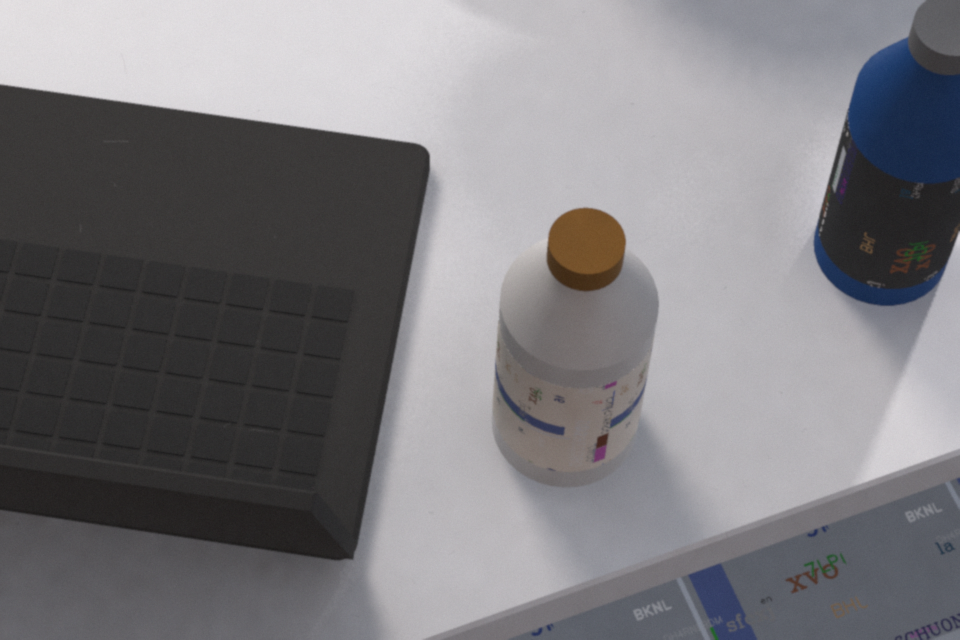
Prompt: If I'm looking through this camera, how far away is the bottle at pixel 573,352? Reply in plain English.
Response: The depth of the bottle at pixel 573,352 is 982 millimetres.

Prompt: If I'm looking through this camera, how far away is point 632,243? Reply in plain English.
Response: The depth of point 632,243 is 1138 millimetres.

Prompt: If I'm looking through this camera, how far away is point 3,298? Reply in plain English.
Response: The depth of point 3,298 is 1101 millimetres.

Prompt: If I'm looking through this camera, how far away is point 894,35? Reply in plain English.
Response: The depth of point 894,35 is 1201 millimetres.

Prompt: If I'm looking through this camera, how far away is point 637,281? Reply in plain English.
Response: The depth of point 637,281 is 989 millimetres.

Prompt: If I'm looking through this camera, how far away is point 84,157? Reply in plain English.
Response: The depth of point 84,157 is 1139 millimetres.

